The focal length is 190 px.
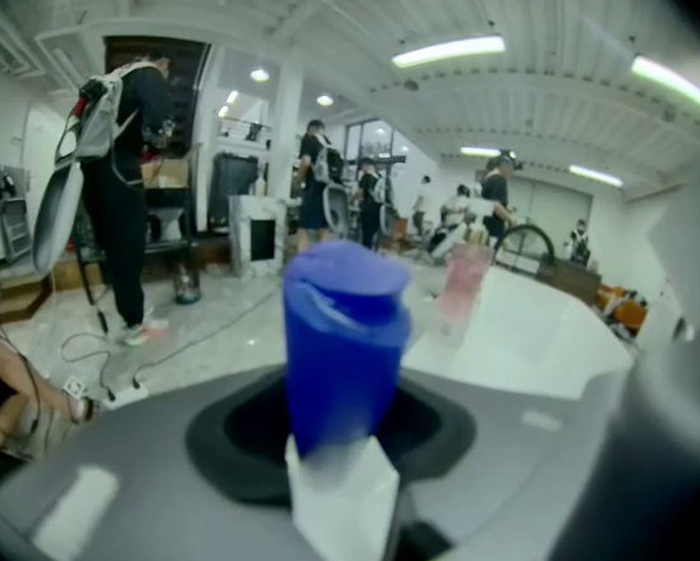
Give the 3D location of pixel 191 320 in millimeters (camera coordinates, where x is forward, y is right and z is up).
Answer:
(992, -1005, -277)

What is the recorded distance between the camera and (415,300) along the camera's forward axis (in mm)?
1939

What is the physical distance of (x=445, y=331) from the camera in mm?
328

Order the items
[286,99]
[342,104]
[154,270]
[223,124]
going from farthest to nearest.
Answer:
[342,104] > [223,124] > [286,99] > [154,270]

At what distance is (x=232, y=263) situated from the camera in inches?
70.68

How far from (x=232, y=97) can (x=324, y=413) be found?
8.18 metres

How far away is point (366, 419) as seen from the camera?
80 mm

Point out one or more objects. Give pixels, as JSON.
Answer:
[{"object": "blue bottle", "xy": [346, 349]}]

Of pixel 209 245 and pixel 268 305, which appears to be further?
pixel 209 245

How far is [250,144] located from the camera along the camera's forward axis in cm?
553.0

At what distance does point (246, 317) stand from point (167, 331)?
513 millimetres

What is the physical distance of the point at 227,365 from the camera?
0.80 m

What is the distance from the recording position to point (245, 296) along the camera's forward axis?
4.550 ft

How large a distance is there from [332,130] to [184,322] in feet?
28.27

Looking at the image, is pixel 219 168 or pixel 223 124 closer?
pixel 219 168

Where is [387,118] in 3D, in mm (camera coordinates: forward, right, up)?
(3013, 795, 3089)

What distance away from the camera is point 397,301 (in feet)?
0.25

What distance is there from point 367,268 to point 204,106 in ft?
8.70
